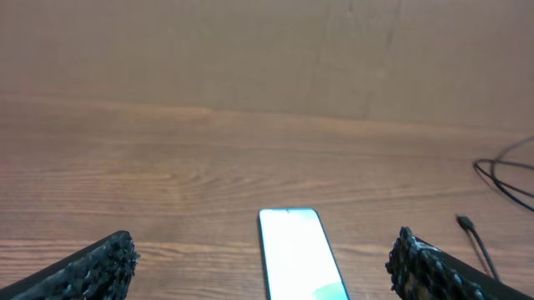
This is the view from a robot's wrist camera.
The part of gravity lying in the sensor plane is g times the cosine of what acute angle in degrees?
31 deg

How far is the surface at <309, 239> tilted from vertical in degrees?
89 deg

